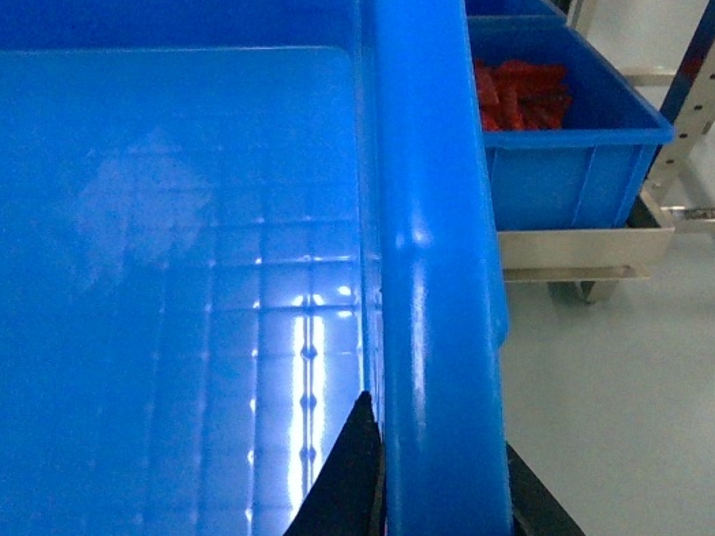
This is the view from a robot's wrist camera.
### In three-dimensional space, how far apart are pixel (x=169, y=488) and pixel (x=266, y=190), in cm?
About 13.9 cm.

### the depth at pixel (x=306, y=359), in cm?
About 24.1 cm.

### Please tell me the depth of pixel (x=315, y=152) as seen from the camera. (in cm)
About 27.7 cm.

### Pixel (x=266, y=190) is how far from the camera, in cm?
About 26.9 cm.

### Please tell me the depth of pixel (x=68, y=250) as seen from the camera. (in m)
About 0.258 m.

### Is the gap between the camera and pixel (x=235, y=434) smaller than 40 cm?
Yes.

